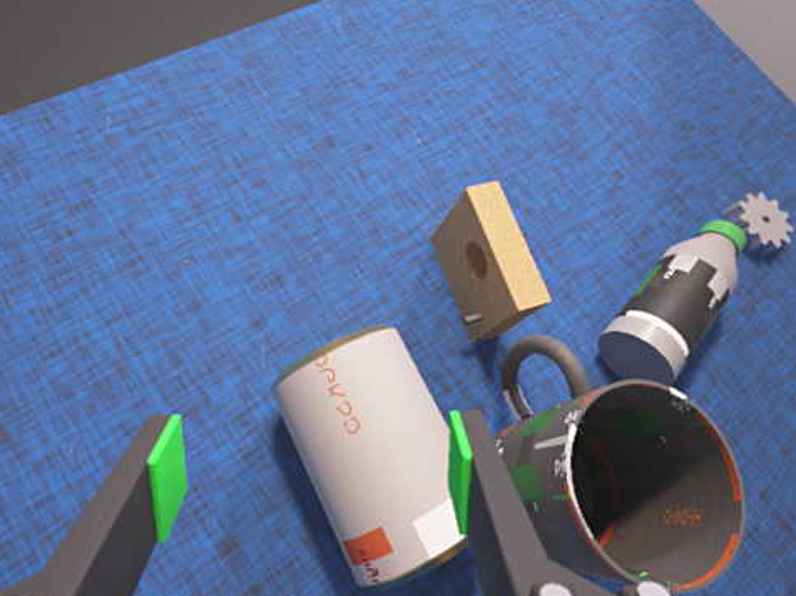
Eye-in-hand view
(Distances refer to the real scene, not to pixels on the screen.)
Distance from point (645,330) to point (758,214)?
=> roughly 18 cm
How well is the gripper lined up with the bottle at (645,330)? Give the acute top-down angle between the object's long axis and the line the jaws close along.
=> roughly 45 degrees
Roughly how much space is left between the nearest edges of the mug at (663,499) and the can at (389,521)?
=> roughly 1 cm
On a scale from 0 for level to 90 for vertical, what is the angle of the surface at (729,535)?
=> roughly 88 degrees
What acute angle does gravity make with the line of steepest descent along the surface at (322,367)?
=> roughly 65 degrees
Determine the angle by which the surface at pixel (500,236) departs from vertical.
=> roughly 90 degrees
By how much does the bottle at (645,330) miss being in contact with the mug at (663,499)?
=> roughly 6 cm
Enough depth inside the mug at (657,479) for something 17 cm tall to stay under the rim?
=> no
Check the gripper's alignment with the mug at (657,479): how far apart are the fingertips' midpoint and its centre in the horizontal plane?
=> roughly 16 cm
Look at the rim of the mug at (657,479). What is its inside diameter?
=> roughly 8 cm
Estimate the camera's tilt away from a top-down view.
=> roughly 25 degrees
